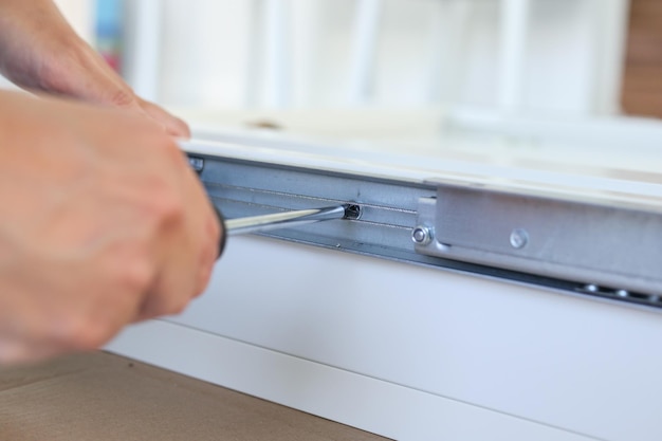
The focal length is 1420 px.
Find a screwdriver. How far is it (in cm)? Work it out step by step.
Location: (283, 220)
Edge pixels: (223, 228), (360, 208)
Size in the image = √((360 − 223)² + (228 − 208)²) = 138 px
True size ≈ 6.2 cm
Distance from the camera = focal length × true size / size in the image = 1420 × 6.2 / 138 = 63.8 cm
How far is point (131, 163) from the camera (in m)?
0.49
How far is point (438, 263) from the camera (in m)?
0.69
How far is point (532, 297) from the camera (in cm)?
66.6
